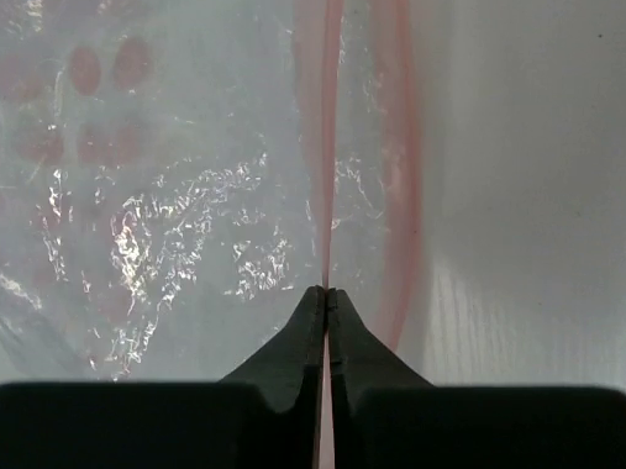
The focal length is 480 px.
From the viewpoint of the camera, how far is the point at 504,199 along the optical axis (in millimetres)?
165

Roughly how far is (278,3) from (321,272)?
0.367ft

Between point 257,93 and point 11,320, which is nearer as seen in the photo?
point 257,93

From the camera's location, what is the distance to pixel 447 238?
178 millimetres

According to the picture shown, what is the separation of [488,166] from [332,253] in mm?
71

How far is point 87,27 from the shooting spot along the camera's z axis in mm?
241

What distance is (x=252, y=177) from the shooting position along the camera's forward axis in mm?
214

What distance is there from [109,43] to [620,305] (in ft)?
0.804

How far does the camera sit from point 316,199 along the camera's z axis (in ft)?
0.663

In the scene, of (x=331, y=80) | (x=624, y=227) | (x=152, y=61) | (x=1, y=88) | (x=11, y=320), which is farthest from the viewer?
(x=11, y=320)

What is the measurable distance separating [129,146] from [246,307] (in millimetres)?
99

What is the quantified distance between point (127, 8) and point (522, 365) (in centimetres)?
23.1

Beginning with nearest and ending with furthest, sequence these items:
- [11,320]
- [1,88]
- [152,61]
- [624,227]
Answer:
[624,227] < [152,61] < [1,88] < [11,320]

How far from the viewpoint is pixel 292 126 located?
204 millimetres

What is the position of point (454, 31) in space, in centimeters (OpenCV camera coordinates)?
(4.9, -7.0, 16.4)

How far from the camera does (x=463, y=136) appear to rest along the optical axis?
169 millimetres

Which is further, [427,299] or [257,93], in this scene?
[257,93]

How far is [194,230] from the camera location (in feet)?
0.751

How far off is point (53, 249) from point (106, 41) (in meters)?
0.117

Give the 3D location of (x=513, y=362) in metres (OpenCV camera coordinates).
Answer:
(0.074, 0.047, 0.172)

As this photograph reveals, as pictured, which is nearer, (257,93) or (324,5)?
(324,5)

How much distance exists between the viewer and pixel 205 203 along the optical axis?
0.225 meters

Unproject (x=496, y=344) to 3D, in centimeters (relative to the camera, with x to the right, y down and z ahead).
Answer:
(6.8, 4.1, 17.4)
